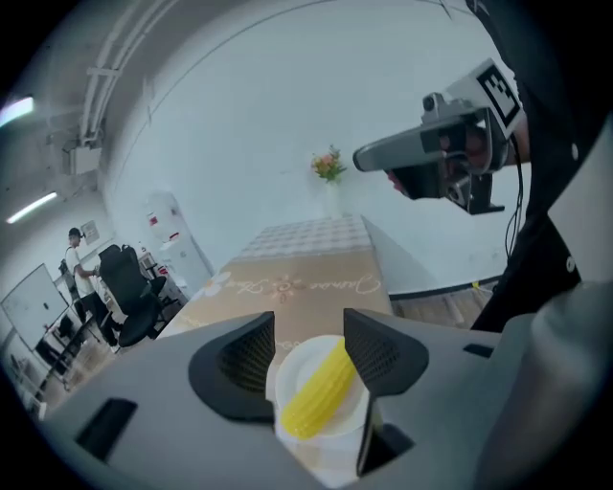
Tell me the distance from the camera to point (x=283, y=306). No need to be exact.
I'd estimate 324 mm.
Using depth, how far is point (x=332, y=160) from point (x=262, y=237)? No need to be exact.
Around 520 mm.
How far does point (x=377, y=186) lie from the point of view of this shot? No need to be exact.
About 676 mm from the camera.
Need depth of point (x=243, y=161) from the camera. No need to be exact.
It's about 764 mm away.
Depth of point (x=332, y=160) from the viewer? No need to be exact.
I'd say 565 mm.
Are the camera and point (x=262, y=237) more than 300 mm apart? Answer yes or no.
yes
Farther one, point (x=339, y=325) or point (x=392, y=296)?
The farther one is point (x=392, y=296).
What's the 3D distance point (x=243, y=161) to point (x=283, y=306)? No need to be exact.
~846 mm
